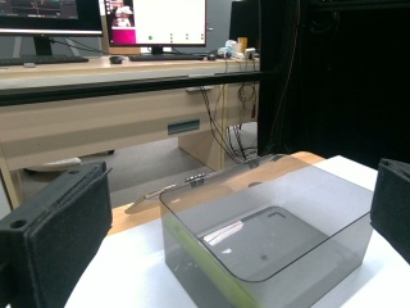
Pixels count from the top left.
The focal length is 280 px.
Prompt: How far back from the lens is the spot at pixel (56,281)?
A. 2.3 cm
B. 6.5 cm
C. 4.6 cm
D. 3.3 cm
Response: B.

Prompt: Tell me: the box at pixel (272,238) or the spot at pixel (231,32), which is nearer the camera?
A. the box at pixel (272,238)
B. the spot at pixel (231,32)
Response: A.

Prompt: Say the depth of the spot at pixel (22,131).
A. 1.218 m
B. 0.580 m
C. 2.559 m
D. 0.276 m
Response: A.

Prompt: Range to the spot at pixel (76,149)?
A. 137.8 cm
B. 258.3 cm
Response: A.

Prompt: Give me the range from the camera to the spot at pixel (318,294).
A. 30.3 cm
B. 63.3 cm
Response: A.

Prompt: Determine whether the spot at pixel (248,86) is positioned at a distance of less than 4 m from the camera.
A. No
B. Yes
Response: B.

